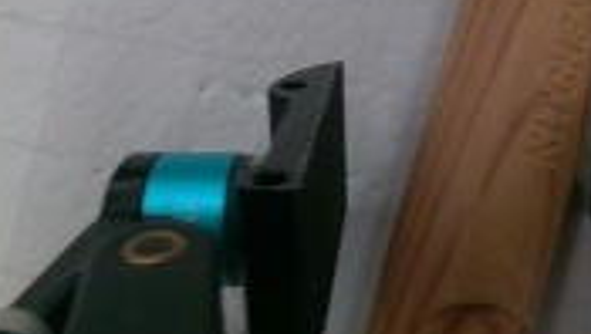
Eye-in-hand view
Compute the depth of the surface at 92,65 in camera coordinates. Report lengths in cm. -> 11.9cm or so.
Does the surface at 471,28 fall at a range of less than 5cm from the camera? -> no
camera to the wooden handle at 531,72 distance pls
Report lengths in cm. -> The camera is 9.0cm from the wooden handle at 531,72.
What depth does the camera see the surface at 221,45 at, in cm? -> 11.5cm or so.
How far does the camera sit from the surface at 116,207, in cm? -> Depth: 7.7cm.
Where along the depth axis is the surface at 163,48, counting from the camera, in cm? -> 11.7cm.
